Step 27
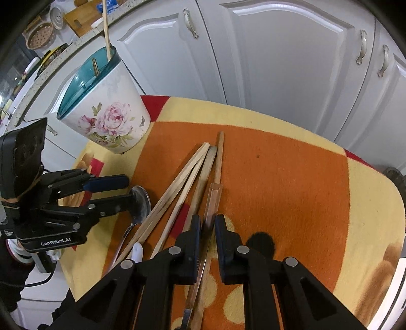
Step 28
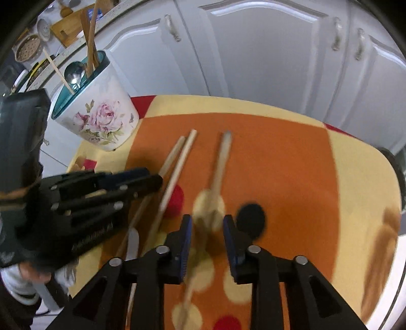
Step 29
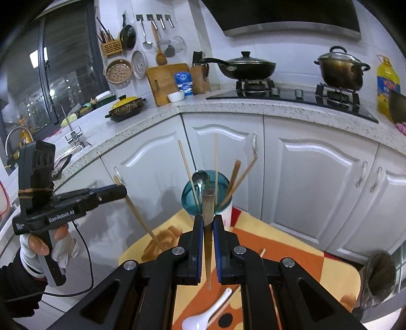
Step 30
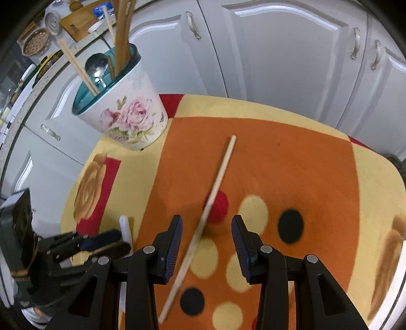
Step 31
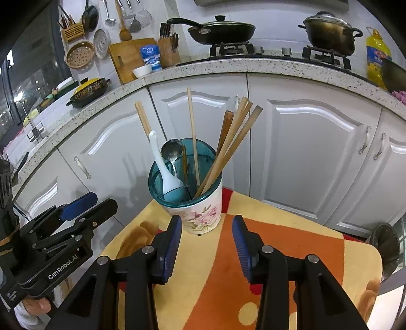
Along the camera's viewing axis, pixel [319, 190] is 51.4 centimeters out.
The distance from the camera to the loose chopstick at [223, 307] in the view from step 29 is 24.1 centimeters.
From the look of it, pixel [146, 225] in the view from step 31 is 33.0 centimeters from the camera.
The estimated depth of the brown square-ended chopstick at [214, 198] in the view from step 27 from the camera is 13.7 centimeters.
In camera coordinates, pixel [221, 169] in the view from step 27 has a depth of 15.9 centimeters.
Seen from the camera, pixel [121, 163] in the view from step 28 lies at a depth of 20.2 centimeters.
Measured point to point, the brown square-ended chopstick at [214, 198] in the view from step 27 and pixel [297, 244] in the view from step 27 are 8.7 centimeters apart.
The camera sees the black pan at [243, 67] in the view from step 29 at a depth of 56.9 centimeters.
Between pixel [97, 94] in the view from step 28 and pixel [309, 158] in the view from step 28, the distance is 25.3 centimeters.
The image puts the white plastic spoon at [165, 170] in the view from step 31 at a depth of 25.3 centimeters.
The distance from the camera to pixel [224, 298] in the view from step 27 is 10.8 centimeters.
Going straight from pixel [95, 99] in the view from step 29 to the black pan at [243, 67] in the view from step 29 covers 101.2 centimeters.
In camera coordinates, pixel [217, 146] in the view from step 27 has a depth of 16.8 centimeters.
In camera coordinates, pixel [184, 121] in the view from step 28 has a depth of 19.8 centimeters.
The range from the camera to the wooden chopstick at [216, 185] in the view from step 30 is 16.2 centimeters.
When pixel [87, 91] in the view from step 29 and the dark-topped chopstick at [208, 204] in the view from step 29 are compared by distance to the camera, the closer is the dark-topped chopstick at [208, 204] in the view from step 29.
